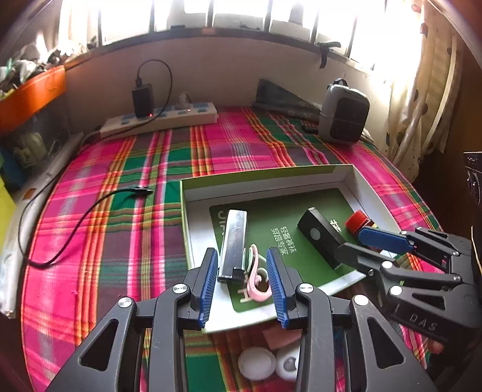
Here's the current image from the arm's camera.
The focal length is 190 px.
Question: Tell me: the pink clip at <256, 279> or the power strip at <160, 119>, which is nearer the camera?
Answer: The pink clip

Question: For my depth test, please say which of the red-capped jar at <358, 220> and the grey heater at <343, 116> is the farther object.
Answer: The grey heater

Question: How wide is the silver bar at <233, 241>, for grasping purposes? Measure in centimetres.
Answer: Approximately 2.1 centimetres

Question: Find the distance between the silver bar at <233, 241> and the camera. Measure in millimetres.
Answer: Approximately 169 millimetres

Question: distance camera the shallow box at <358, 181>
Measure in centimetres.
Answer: Approximately 23.1 centimetres

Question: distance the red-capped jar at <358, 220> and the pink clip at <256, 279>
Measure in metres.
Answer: Approximately 0.133 metres

